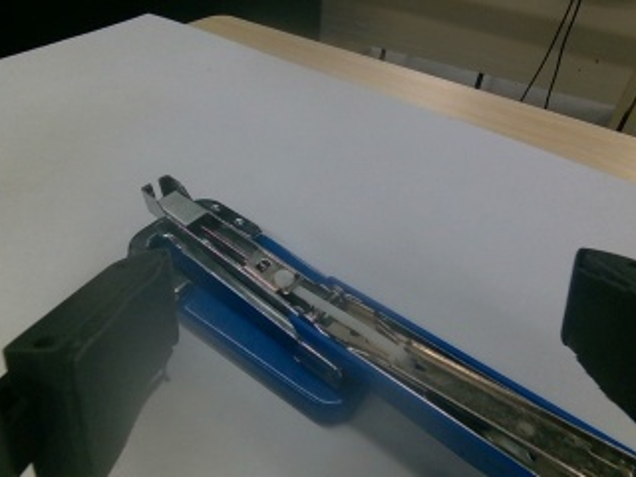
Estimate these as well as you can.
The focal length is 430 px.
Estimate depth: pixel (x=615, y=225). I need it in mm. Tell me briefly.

Somewhere near 228 millimetres.

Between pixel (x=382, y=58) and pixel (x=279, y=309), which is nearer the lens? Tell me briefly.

Pixel (x=279, y=309).

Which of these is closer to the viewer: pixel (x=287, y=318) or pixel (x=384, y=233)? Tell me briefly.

Pixel (x=287, y=318) is closer to the camera.

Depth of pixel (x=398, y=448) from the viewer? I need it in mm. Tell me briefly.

About 151 millimetres from the camera.

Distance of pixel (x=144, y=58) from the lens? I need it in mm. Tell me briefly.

413 millimetres or so.

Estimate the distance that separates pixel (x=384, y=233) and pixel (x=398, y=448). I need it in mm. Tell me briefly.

roughly 110 millimetres

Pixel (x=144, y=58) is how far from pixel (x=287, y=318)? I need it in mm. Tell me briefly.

approx 356 millimetres

